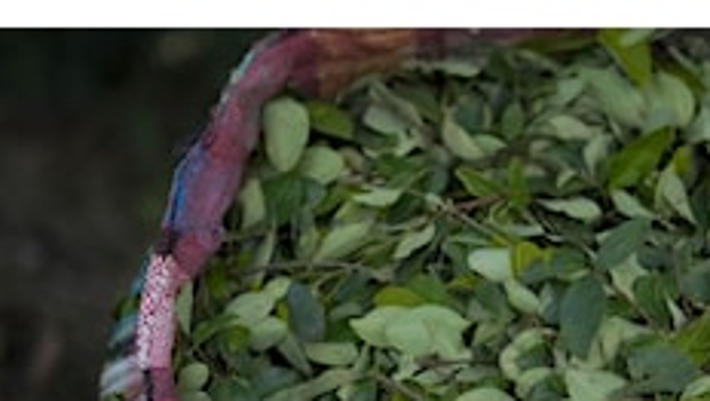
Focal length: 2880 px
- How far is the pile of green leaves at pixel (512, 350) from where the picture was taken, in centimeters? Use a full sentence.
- The estimated depth of the pile of green leaves at pixel (512, 350) from the camera is 135.9 cm.
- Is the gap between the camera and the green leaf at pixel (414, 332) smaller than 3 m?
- yes
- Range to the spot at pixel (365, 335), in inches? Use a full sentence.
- The z-distance from the camera to the spot at pixel (365, 335) is 53.8 in.
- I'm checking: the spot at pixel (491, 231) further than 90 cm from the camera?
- yes
